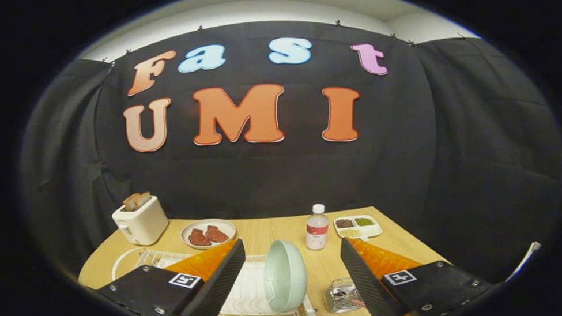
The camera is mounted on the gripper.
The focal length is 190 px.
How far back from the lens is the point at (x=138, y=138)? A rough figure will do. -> About 0.67m.
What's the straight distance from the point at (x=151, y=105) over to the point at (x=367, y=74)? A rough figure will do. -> About 0.93m.
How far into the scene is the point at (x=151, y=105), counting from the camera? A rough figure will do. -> About 0.64m.
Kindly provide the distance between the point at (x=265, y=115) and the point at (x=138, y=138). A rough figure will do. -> About 0.58m.
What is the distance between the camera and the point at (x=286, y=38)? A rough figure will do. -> About 0.63m.
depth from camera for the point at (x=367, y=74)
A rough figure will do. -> About 0.69m.
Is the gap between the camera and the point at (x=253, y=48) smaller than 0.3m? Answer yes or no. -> No.
